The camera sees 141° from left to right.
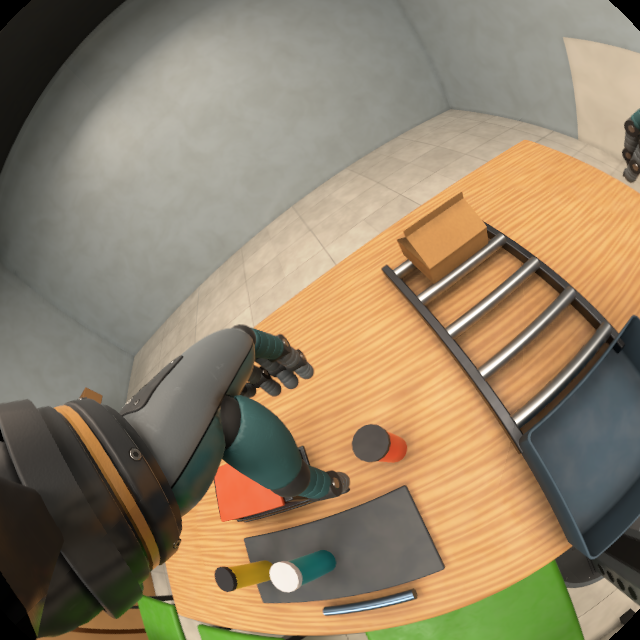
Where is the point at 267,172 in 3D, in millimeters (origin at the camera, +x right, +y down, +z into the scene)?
(-583, -1638, 2527)

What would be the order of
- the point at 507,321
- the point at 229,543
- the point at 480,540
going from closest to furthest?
the point at 480,540 → the point at 507,321 → the point at 229,543

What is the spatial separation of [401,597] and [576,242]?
620 millimetres

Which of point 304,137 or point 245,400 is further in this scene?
point 304,137

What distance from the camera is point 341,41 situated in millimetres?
1620

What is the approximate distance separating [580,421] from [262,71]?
3.18 meters

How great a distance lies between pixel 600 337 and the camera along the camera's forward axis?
197 mm

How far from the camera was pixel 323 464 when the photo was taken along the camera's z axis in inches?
14.49

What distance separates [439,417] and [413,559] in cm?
20.4

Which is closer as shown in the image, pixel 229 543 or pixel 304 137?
pixel 229 543

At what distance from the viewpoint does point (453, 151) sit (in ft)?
6.11

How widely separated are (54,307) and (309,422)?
4390 mm

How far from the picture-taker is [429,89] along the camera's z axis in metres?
2.17

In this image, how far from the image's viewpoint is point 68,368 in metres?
2.27

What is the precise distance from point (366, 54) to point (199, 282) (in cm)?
352.5

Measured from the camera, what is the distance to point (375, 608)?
0.18 m

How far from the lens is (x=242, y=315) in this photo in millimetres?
2196

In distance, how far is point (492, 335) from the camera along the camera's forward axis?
32.8cm

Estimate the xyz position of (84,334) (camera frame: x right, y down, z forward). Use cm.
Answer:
(-354.7, 21.8, 277.3)

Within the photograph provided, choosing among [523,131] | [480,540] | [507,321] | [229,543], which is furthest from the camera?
[523,131]

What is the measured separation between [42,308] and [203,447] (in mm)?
4458

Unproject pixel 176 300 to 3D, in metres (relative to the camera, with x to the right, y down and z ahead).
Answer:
(-1.977, -0.269, 3.202)

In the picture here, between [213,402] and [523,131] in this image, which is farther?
[523,131]
